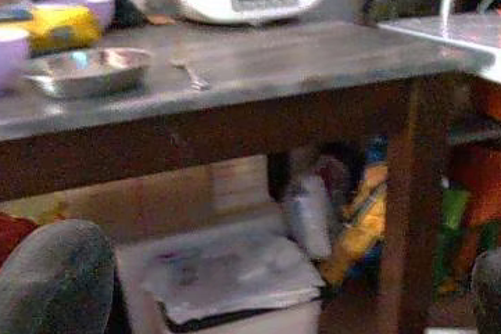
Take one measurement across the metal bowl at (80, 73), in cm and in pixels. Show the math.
True size ≈ 13.3 cm
Endpoints: (25, 78), (147, 68)
Size in the image = √((147 - 25)² + (78 - 68)²) = 122 px
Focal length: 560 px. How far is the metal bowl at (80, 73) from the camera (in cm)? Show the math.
Distance from the camera = focal length × true size / size in the image = 560 × 13.3 / 122 = 61.0 cm
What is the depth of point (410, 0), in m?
1.126
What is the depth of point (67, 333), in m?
0.079
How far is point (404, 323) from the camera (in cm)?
91.9
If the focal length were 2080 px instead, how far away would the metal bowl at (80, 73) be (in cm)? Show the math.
Distance from the camera = focal length × true size / size in the image = 2080 × 13.3 / 122 = 226.8 cm
